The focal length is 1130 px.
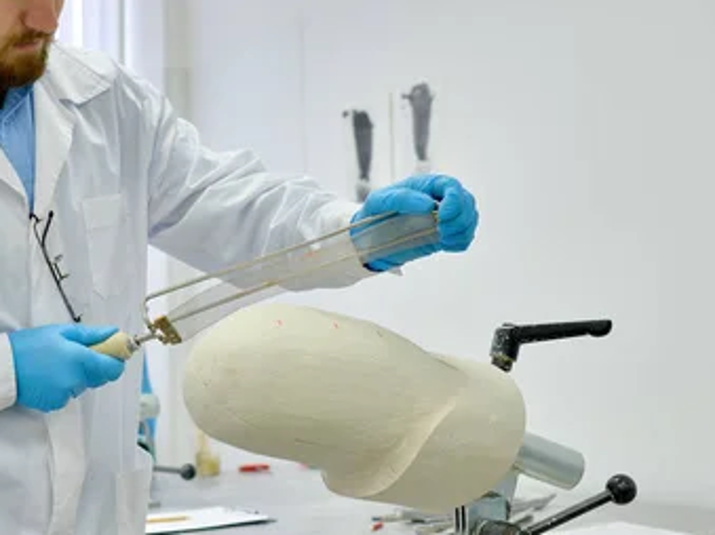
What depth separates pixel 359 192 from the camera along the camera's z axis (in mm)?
2974

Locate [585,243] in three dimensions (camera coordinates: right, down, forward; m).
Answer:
(0.46, -0.05, 2.32)

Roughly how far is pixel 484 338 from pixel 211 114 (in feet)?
5.18

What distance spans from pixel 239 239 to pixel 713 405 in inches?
39.7

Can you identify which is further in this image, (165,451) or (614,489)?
(165,451)

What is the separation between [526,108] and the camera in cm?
246

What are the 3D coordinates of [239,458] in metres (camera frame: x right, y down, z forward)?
(-0.36, 0.58, 3.44)

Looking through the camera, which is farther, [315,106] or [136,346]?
[315,106]

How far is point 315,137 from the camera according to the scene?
3174 millimetres

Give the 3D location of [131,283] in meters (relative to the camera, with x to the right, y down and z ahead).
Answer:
(-0.29, 0.02, 1.45)

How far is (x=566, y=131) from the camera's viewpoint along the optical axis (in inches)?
92.9

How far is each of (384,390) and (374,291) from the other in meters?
1.74

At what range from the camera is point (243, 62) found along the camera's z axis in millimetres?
3536

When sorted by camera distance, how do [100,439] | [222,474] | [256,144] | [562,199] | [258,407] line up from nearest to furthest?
[258,407] < [100,439] < [562,199] < [222,474] < [256,144]

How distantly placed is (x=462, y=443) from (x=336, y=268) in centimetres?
29

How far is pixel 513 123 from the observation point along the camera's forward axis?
2.49m

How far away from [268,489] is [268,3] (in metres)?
1.58

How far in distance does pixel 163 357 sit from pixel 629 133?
2.17m

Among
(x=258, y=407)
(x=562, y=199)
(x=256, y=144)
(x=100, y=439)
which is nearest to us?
(x=258, y=407)

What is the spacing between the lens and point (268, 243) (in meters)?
1.50

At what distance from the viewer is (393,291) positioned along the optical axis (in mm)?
2861

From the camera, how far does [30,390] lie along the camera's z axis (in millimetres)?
1207

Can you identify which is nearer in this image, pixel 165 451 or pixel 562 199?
pixel 562 199
